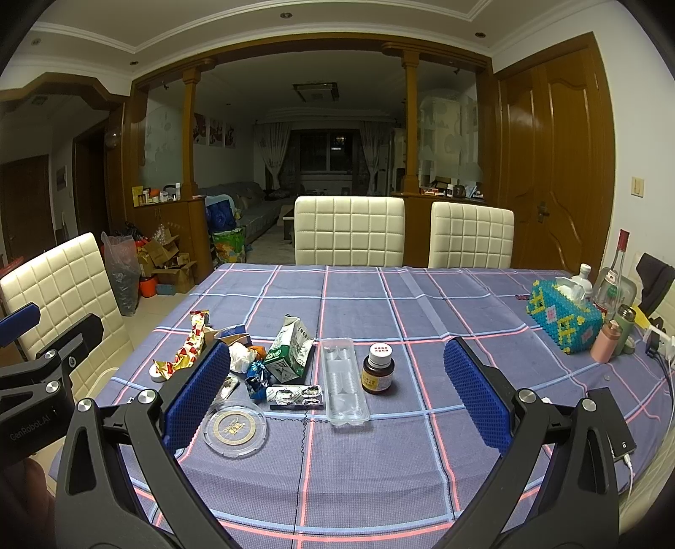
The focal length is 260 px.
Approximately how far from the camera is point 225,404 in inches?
12.10

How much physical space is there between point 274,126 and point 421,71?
3.70 m

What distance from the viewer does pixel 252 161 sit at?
5.37 m

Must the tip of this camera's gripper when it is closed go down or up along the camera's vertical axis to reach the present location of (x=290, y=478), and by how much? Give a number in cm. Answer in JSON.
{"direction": "down", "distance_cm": 19.1}

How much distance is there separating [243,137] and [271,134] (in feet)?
2.03

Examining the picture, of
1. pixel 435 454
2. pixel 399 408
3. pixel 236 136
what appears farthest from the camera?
pixel 236 136

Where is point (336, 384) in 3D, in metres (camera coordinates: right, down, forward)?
(-0.001, 0.170, 0.361)

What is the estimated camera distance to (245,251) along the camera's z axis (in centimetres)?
331.2

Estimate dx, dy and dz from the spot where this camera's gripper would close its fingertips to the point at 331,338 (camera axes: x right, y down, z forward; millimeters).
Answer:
(-11, 88, 341)

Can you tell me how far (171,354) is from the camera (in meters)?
0.39

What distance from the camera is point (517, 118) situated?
4.729ft

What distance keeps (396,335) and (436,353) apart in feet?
0.29

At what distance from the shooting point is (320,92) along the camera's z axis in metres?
3.49

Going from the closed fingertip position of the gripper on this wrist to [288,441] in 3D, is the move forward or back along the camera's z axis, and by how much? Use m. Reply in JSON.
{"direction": "forward", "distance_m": 0.136}

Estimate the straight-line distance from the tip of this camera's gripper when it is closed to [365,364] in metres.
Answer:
0.24

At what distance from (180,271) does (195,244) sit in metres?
0.31

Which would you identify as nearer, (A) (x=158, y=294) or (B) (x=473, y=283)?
(B) (x=473, y=283)

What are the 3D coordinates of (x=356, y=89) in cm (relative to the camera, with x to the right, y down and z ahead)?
(31.5, -293.9, 347.6)

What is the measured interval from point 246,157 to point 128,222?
359.2cm

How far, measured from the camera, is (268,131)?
5.06m

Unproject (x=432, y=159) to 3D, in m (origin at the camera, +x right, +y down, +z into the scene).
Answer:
(0.970, -1.129, 2.351)

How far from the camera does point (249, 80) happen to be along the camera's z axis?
280.3cm

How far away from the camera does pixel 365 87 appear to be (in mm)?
3345

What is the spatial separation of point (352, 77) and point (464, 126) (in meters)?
1.88

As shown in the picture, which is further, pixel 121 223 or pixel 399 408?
pixel 121 223

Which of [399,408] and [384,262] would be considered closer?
[399,408]

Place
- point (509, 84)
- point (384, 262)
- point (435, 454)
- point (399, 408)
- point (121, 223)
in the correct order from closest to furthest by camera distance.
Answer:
1. point (435, 454)
2. point (399, 408)
3. point (384, 262)
4. point (509, 84)
5. point (121, 223)
